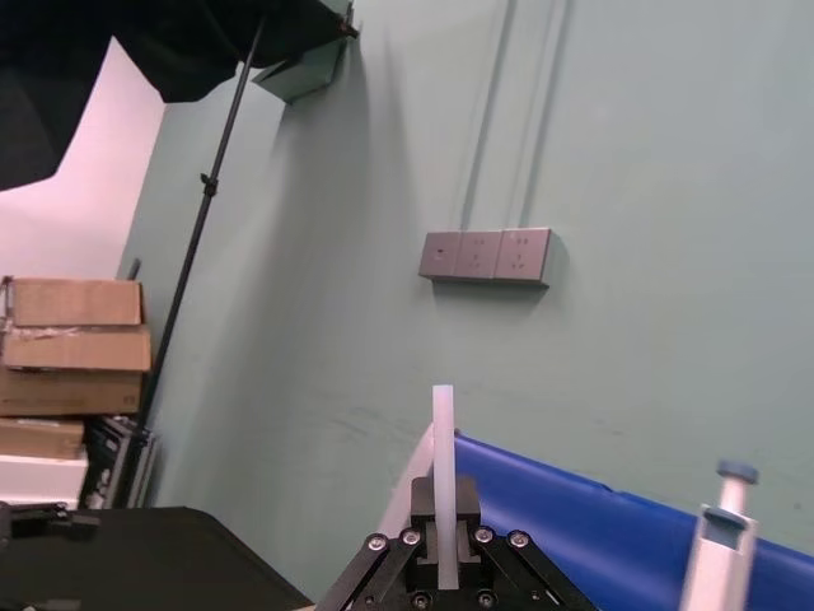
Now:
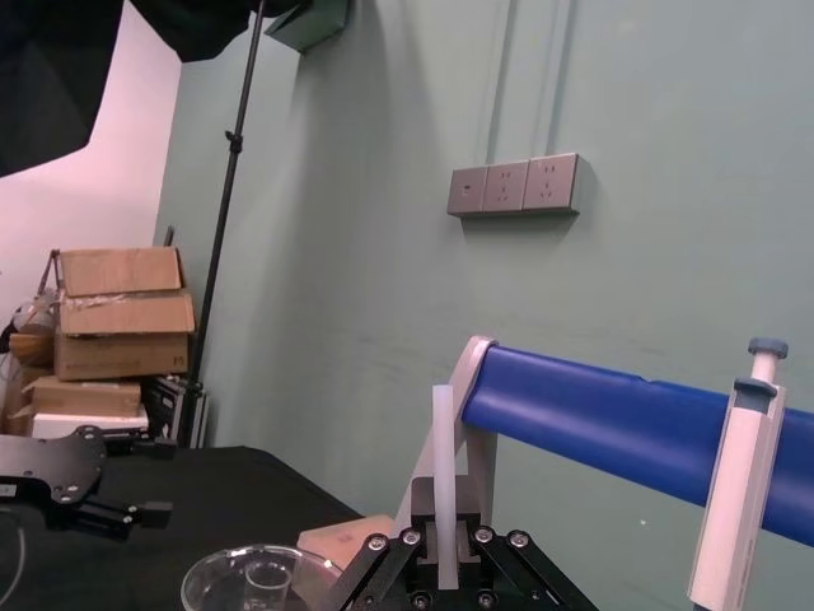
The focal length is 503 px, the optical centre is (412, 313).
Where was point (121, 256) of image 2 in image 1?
[79, 288]
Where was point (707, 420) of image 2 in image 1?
[674, 542]
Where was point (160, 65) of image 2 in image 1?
[145, 100]
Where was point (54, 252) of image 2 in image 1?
[6, 279]
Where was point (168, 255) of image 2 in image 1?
[130, 289]
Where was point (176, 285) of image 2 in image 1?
[135, 321]
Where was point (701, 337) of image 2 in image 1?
[665, 423]
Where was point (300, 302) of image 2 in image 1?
[263, 350]
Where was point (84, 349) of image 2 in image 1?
[26, 383]
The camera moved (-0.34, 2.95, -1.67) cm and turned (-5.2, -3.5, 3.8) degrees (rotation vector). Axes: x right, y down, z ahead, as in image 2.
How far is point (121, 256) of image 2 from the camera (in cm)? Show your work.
Match in image 1: (79, 288)
Lens distortion: small
Corrected for the turn = (79, 288) rotated by (5.2, 3.5, -3.8) degrees = (117, 264)
Parallax in y = 264 − 256 = 8 px, too small to triangulate
Depth by eye ≈ 166.4 cm
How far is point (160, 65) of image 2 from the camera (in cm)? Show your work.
Match in image 1: (145, 100)
Lens distortion: small
Corrected for the turn = (145, 100) rotated by (5.2, 3.5, -3.8) degrees = (158, 69)
Parallax in y = 69 − 65 = 4 px, too small to triangulate
Depth by eye ≈ 229.3 cm
